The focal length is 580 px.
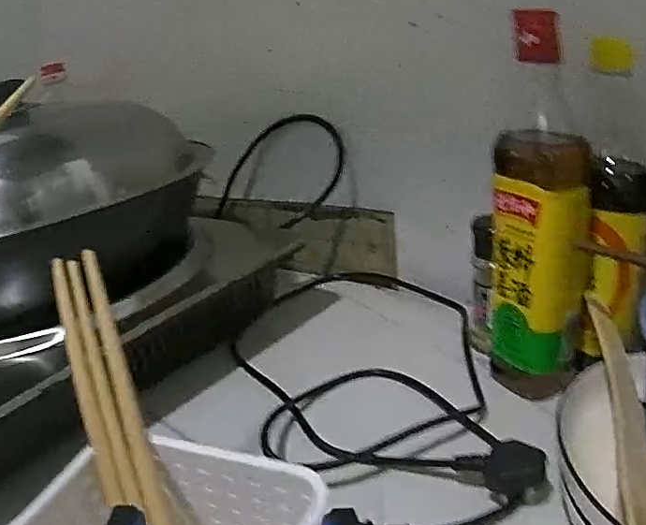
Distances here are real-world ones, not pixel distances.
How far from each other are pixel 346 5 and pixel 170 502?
457 mm

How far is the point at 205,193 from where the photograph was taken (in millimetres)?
703

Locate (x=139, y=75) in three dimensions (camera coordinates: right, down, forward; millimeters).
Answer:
(-228, -253, 698)

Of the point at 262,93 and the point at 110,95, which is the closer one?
the point at 262,93

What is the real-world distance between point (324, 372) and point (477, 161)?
0.753ft

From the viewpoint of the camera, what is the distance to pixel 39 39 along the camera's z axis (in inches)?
31.25

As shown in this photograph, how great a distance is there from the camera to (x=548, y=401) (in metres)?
0.390

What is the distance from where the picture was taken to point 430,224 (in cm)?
54.8

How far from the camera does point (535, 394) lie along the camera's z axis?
1.279 ft

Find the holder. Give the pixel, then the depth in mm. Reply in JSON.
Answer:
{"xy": [269, 521], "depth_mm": 198}

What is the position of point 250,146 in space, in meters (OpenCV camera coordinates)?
(-0.077, -0.130, 0.629)

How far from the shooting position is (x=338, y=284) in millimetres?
603

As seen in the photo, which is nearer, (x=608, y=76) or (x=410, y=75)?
(x=608, y=76)

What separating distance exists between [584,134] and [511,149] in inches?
2.72

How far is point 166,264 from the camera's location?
441 millimetres

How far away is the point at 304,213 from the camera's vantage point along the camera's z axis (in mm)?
610

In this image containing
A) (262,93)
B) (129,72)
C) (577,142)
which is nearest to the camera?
(577,142)

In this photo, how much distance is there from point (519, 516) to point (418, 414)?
0.116 metres
